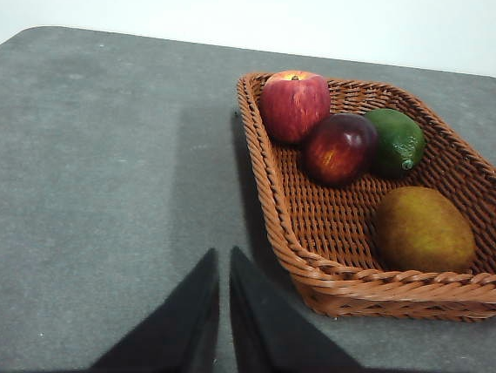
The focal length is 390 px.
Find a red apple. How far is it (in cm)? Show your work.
Pixel: (294, 102)
Edge pixels: (294, 71), (294, 143)
Apparent size = 143 − 71 = 72 px
True size ≈ 7.1 cm
Distance from the camera = focal length × true size ÷ apparent size = 390 × 7.1 ÷ 72 = 38.5 cm
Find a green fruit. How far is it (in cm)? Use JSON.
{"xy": [401, 144], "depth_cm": 34.7}
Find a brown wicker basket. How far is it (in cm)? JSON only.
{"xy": [319, 227], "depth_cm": 30.5}
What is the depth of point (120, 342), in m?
0.075
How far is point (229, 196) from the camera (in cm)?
33.7
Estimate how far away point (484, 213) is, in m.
0.294
